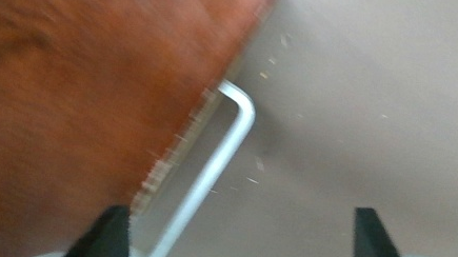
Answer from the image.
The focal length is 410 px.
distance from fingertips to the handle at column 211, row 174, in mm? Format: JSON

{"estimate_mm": 187}

